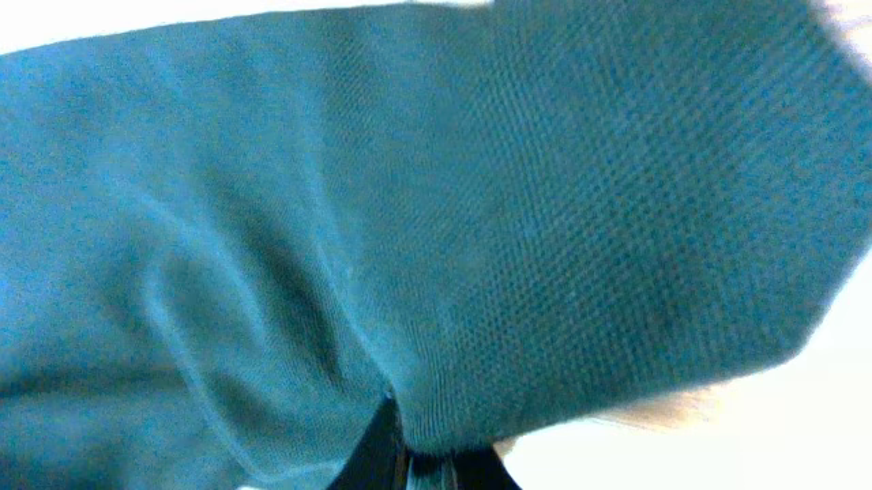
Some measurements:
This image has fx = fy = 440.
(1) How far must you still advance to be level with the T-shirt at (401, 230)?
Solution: 2.0 centimeters forward.
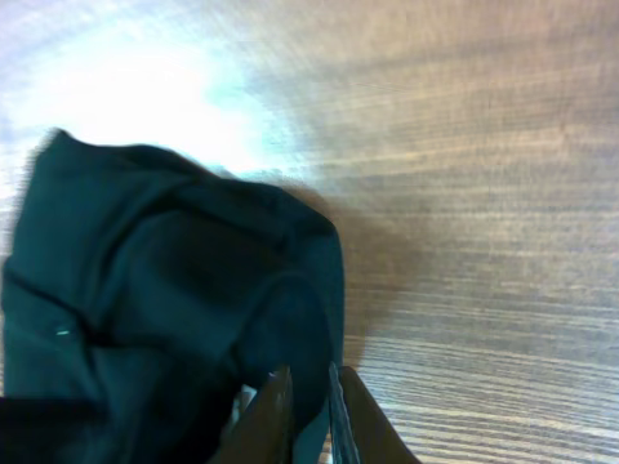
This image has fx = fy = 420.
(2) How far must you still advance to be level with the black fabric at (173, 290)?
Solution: 10.1 centimeters forward.
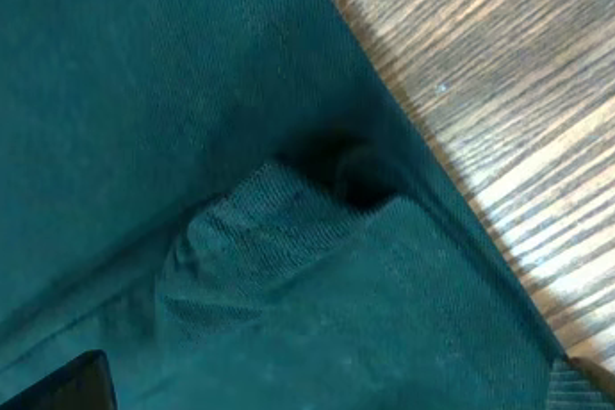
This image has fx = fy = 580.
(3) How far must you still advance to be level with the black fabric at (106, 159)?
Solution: 8.0 centimeters forward.
